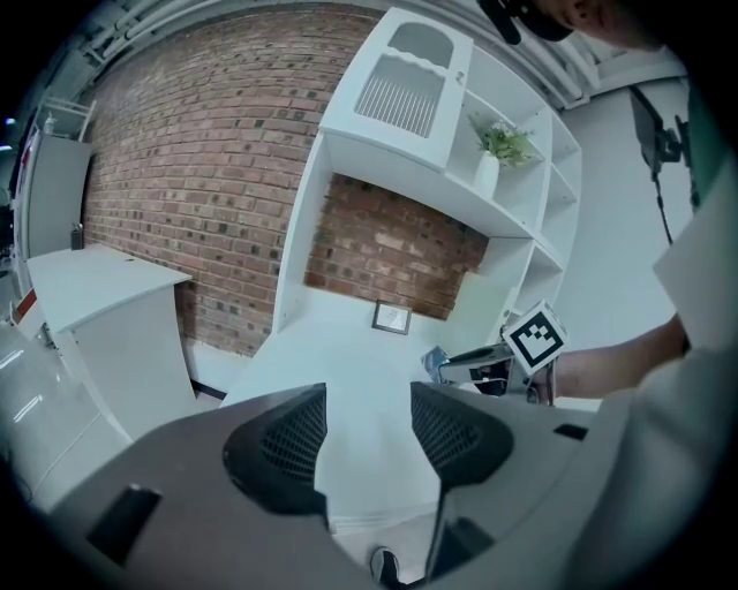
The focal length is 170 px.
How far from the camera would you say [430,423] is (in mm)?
76

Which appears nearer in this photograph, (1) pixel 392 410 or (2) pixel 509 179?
(1) pixel 392 410

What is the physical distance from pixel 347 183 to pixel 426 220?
358mm

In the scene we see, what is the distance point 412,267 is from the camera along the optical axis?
75.1cm

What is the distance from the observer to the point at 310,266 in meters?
0.70

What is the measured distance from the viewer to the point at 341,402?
30.9 cm

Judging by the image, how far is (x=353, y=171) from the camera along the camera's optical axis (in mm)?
497

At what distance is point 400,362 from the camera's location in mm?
503

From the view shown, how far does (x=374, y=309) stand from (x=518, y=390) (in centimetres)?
55.3

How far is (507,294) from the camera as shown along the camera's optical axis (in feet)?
1.52

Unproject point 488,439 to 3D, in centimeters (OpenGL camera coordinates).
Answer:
(4.0, -4.8, -4.1)

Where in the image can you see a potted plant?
[503,144]

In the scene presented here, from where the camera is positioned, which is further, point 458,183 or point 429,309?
point 429,309

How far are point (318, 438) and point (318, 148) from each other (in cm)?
48.3

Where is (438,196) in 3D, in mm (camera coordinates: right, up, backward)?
(226, 317, -489)

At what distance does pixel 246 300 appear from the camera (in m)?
0.70

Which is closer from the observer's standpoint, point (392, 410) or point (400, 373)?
point (392, 410)

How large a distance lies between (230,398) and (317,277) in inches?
21.78
